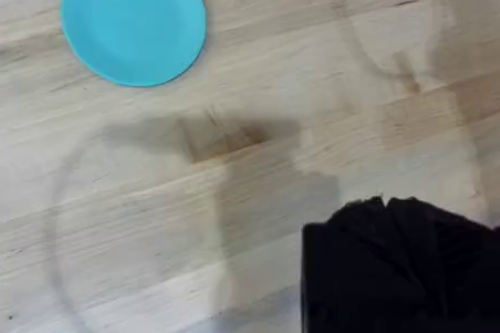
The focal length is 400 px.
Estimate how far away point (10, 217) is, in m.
0.33
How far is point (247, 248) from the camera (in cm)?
37.3
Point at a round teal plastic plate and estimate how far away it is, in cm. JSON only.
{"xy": [133, 27], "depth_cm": 34.2}
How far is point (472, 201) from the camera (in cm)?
42.7
